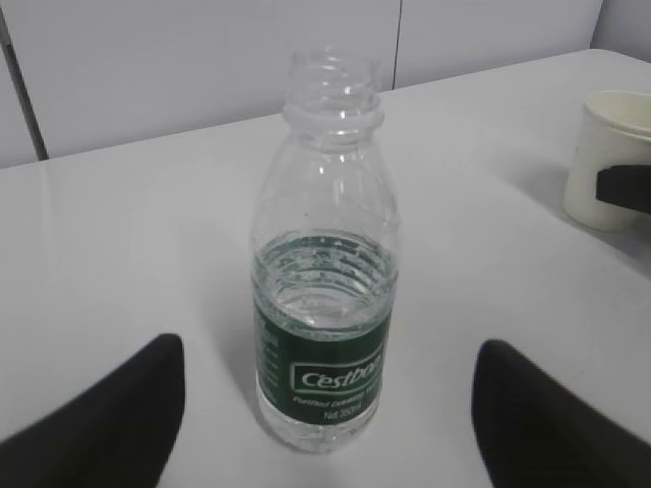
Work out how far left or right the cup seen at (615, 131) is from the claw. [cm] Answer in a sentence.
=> The lateral shift required before the jaws line up with the cup seen at (615, 131) is 19 centimetres right.
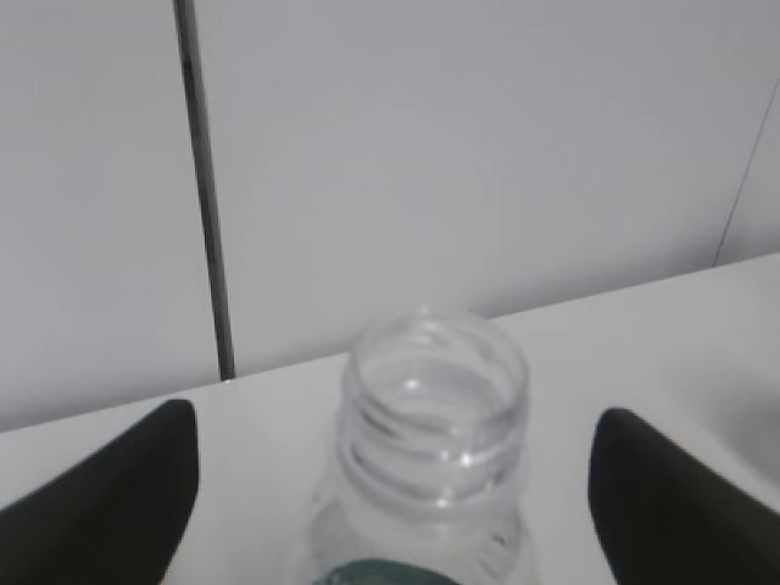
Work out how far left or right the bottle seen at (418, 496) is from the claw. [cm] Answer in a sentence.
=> The lateral shift required before the jaws line up with the bottle seen at (418, 496) is 1 centimetre right.
